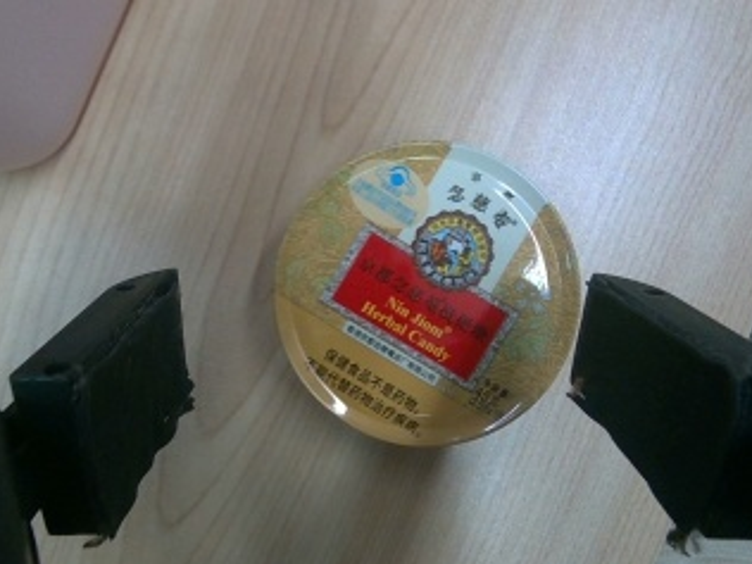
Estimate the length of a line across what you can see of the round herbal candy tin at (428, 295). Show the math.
Physical size ≈ 6.7 cm
Endpoints: (428, 143), (428, 443)
Size in the image = 443 - 143 = 300 px
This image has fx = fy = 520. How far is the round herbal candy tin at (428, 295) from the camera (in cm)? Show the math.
Distance from the camera = focal length · physical size / size in the image = 520 · 6.7 / 300 = 11.6 cm
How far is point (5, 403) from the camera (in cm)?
14.4
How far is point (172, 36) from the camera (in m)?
0.142
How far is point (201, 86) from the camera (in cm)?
14.2
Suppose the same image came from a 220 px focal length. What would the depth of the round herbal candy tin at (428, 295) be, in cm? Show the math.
Distance from the camera = focal length · physical size / size in the image = 220 · 6.7 / 300 = 4.9 cm
